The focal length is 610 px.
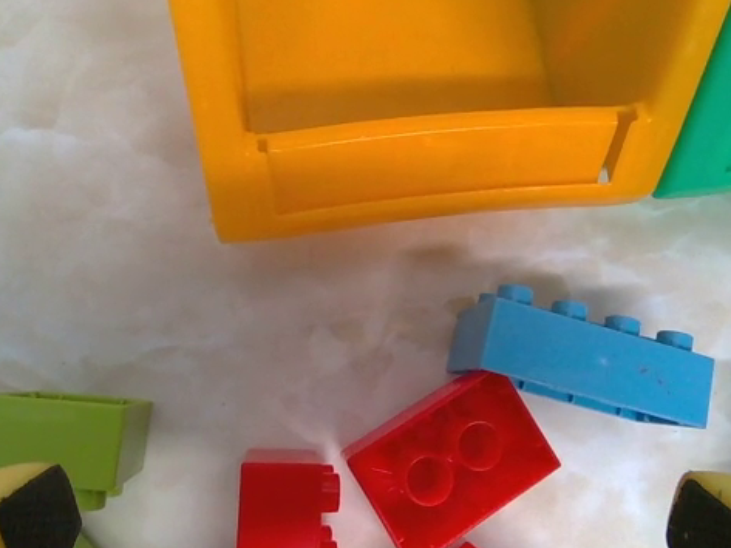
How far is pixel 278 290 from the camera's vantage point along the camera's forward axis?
0.180m

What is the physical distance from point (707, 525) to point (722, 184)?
0.383ft

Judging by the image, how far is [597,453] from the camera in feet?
0.605

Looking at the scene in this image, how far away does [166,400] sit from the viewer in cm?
17.0

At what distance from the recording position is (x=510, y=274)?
191mm

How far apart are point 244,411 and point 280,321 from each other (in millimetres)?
27

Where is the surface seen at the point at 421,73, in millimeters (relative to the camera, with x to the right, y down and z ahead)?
(18, -65, 196)

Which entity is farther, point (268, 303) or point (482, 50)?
point (482, 50)

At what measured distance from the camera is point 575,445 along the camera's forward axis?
184 millimetres

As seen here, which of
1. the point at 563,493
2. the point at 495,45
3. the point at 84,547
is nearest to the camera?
the point at 84,547

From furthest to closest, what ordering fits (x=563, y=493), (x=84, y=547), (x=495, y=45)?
(x=495, y=45)
(x=563, y=493)
(x=84, y=547)

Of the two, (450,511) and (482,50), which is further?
(482,50)

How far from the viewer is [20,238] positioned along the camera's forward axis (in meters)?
0.172

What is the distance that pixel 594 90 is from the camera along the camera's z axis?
0.176 metres

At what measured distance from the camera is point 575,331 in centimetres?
15.7

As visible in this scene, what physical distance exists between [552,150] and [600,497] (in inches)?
4.15

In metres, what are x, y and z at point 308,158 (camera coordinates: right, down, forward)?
(-0.013, -0.027, 0.143)

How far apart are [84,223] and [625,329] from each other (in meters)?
0.154

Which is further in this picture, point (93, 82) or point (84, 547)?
point (93, 82)

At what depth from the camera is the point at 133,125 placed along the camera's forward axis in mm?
182

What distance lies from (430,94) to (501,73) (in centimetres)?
2.6

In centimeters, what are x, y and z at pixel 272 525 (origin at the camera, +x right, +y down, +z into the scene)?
(-2.1, 5.8, 13.9)

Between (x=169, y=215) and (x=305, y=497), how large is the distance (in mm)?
90
